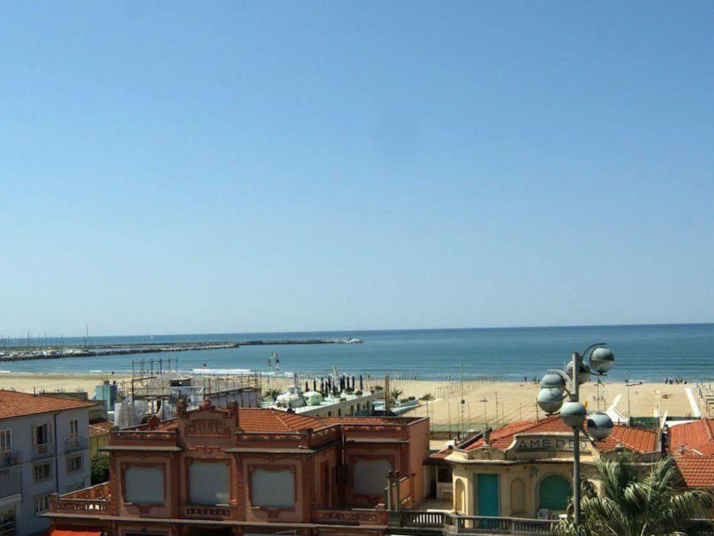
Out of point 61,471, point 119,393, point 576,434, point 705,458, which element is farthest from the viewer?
point 119,393

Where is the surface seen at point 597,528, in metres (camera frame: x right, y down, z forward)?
(4.23, 4.58, 15.17)

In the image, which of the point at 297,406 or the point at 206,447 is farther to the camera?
the point at 297,406

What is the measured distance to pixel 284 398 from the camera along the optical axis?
188ft

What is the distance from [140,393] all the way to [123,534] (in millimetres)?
26312

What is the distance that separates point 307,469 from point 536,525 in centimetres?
895

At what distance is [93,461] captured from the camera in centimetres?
5334

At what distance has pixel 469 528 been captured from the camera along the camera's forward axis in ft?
103

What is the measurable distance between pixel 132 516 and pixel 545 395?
89.9 feet

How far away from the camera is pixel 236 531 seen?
34808mm

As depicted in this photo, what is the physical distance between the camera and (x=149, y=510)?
36.0 meters

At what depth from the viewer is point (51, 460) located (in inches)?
1898

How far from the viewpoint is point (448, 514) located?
31890mm

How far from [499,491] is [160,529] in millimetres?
13894

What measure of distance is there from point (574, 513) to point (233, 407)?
23.9 m

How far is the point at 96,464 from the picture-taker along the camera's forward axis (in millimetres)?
52932

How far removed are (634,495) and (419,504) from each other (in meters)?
22.5

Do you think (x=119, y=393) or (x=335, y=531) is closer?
(x=335, y=531)

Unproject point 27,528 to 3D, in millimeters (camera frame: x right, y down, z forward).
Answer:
(-16637, 13292, 45697)

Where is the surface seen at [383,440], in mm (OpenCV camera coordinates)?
(1097, 7087, 36206)

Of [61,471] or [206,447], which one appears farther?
[61,471]

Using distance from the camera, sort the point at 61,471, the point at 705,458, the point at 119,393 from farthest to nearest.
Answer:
the point at 119,393
the point at 61,471
the point at 705,458

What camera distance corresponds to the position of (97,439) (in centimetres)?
5551
